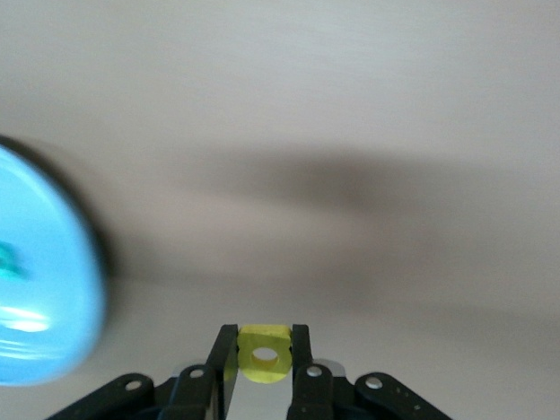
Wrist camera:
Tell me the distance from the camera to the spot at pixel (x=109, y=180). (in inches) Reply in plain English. About 9.3 inches.
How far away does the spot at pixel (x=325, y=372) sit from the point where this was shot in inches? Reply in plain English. Its depth is about 4.6 inches.
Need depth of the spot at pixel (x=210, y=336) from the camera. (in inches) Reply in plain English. 10.2 inches, roughly.
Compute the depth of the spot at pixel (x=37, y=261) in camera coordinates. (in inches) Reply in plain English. Somewhere near 10.0 inches.
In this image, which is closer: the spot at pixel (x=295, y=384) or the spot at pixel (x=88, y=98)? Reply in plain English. The spot at pixel (x=295, y=384) is closer.
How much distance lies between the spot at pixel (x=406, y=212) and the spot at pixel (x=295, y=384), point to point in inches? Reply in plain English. My estimate is 5.4 inches.
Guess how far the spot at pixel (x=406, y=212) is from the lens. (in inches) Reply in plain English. The depth is 8.4 inches.
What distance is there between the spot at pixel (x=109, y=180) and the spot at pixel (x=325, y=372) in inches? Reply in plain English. Around 7.5 inches, point to point.
